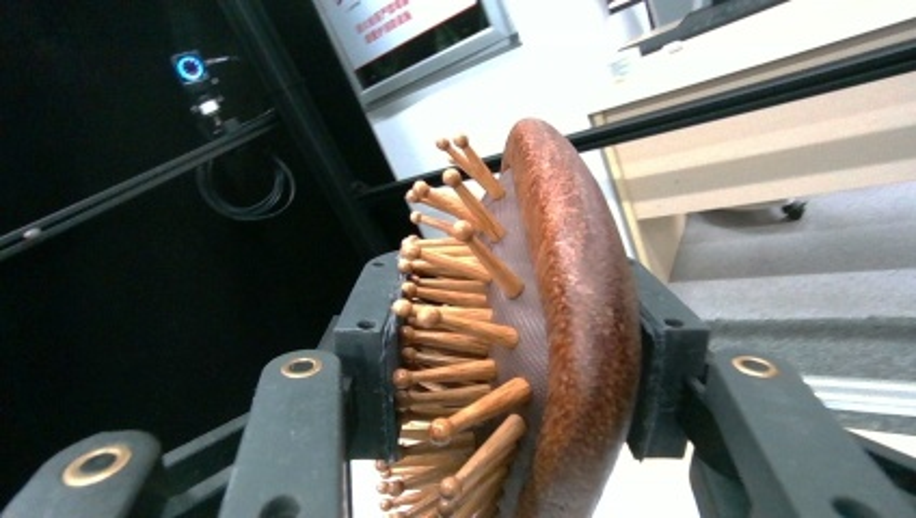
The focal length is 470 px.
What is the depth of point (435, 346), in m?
0.090
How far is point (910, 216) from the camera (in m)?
1.391
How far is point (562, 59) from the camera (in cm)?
120.8
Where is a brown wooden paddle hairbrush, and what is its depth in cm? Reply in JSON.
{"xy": [517, 380], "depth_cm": 8.2}
